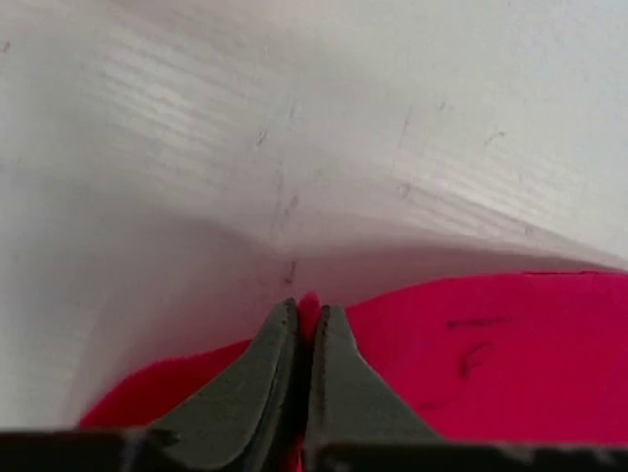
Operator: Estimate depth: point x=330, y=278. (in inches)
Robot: 8 inches
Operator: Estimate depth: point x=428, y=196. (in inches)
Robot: 8 inches
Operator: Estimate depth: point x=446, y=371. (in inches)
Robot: 9 inches
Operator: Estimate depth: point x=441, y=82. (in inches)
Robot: 8 inches
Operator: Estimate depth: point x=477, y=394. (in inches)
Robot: 9 inches
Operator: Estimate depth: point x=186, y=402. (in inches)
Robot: 4 inches
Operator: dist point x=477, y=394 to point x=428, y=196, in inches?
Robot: 3 inches
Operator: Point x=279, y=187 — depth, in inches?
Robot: 8 inches
